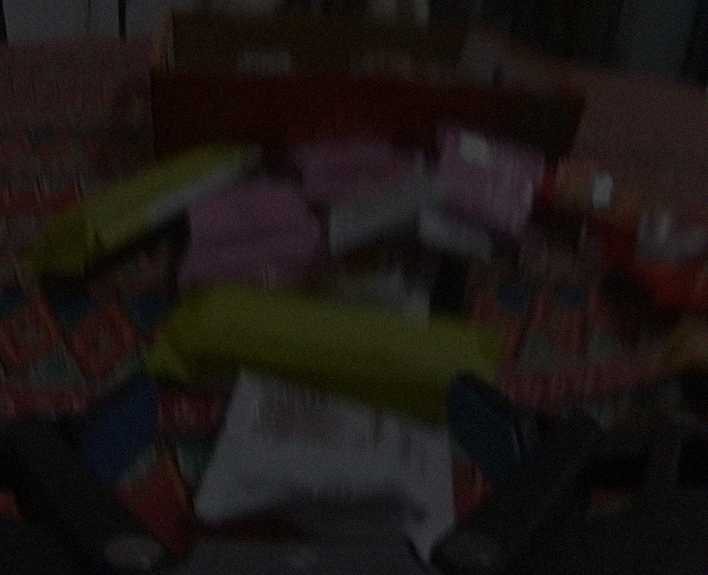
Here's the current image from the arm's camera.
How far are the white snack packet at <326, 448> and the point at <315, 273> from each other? 10.0 centimeters
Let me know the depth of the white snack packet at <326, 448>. 18.2 centimeters
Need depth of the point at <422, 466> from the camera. 18.4 centimeters
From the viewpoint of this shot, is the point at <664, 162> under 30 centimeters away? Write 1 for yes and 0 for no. 0
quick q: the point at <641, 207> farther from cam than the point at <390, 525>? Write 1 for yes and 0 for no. 1
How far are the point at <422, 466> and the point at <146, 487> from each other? 9.1 centimeters
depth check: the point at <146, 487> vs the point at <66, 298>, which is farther The point at <66, 298>
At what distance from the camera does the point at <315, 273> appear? 26.3 centimeters
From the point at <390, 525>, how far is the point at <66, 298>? 17.5 centimeters
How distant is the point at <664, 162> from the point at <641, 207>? 22.5 centimeters
